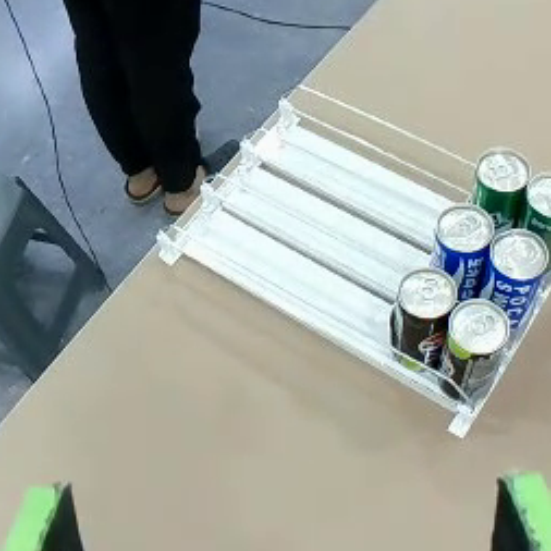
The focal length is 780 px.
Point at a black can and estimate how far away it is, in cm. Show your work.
Position in the image: (427, 292)
Opposite edges: (392, 310), (447, 325)
Apparent size = √((447 - 392)² + (325 - 310)²) = 57 px
Physical size ≈ 4.9 cm
Distance from the camera = focal length × physical size / apparent size = 780 × 4.9 / 57 = 67.1 cm
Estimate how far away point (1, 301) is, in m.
1.518
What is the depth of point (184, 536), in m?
0.690
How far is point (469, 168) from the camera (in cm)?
88.2
